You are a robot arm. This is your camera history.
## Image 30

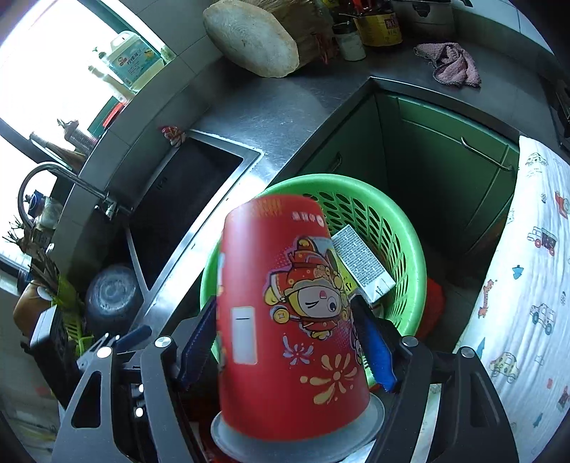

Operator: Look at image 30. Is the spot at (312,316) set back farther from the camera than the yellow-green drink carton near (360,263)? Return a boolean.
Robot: False
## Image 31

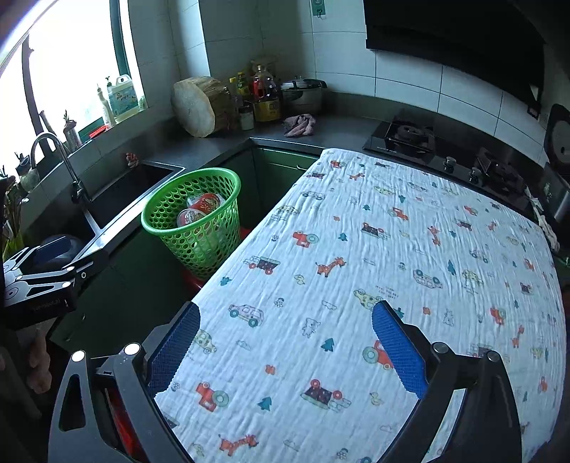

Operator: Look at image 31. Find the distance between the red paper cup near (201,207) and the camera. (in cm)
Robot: The depth is 46.6 centimeters.
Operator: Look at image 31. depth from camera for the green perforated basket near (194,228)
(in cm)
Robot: Estimated at 41.5 centimeters.
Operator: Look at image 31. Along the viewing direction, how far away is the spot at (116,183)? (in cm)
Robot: Approximately 72.8 centimeters.
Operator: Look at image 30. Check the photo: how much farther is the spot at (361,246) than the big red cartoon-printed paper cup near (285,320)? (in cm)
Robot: The spot at (361,246) sits 20.7 centimeters further back.
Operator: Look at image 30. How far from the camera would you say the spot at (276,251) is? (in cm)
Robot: 8.5 centimeters from the camera.
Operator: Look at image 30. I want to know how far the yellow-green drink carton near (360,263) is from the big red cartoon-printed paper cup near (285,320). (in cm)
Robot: My estimate is 22.5 centimeters.
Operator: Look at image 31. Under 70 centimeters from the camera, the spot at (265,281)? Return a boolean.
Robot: True
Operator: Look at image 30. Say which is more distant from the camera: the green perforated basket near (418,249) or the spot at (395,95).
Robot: The spot at (395,95), I'd say.
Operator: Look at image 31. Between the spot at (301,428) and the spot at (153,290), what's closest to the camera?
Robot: It looks like the spot at (301,428) is nearer.
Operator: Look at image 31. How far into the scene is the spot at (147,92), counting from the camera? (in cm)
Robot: 73.7 centimeters or so.
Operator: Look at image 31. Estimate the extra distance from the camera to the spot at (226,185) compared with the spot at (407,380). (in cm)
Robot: 51.7 centimeters.
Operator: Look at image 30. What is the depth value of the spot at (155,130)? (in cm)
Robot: Its depth is about 54.5 centimeters.
